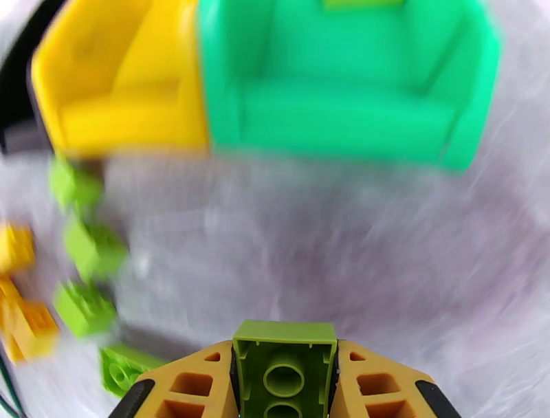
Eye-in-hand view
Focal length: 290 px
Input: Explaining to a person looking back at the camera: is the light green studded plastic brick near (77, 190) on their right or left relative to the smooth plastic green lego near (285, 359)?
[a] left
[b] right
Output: [b]
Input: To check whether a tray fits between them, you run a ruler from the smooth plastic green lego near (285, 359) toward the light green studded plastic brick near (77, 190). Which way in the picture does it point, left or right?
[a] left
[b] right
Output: [a]
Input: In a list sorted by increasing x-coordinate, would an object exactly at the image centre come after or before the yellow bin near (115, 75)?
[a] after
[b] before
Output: [a]
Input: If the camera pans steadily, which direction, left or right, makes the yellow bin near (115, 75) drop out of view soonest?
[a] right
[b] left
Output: [a]
